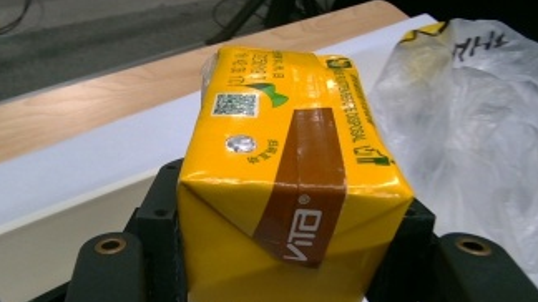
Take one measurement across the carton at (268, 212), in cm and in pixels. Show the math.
Actual size ≈ 4.4 cm
Endpoints: (180, 212), (405, 212)
Apparent size = 405 − 180 = 225 px
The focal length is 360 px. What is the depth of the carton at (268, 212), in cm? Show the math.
Distance = focal length × actual size / apparent size = 360 × 4.4 / 225 = 7.0 cm
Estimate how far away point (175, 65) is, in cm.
40.4
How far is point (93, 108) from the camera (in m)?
0.343
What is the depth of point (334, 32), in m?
0.517
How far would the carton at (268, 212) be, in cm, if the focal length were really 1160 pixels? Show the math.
Distance = focal length × actual size / apparent size = 1160 × 4.4 / 225 = 22.7 cm
